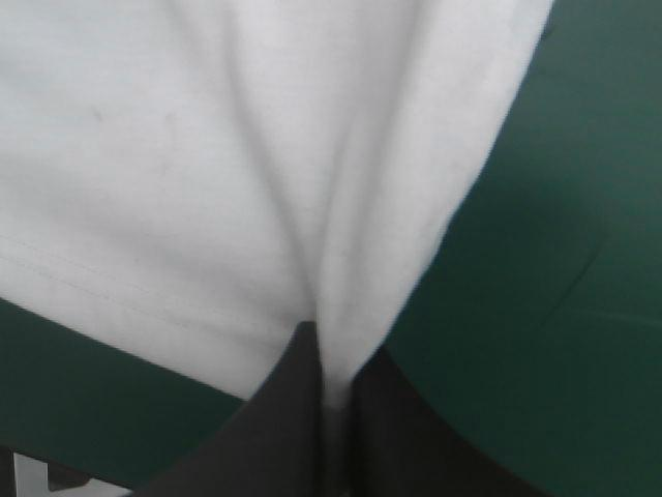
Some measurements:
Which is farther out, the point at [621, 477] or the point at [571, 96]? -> point at [621, 477]
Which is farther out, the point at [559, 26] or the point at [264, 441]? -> point at [559, 26]
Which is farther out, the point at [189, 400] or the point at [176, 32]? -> point at [189, 400]
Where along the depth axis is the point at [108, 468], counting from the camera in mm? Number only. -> 201
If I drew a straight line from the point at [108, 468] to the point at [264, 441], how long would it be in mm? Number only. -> 163
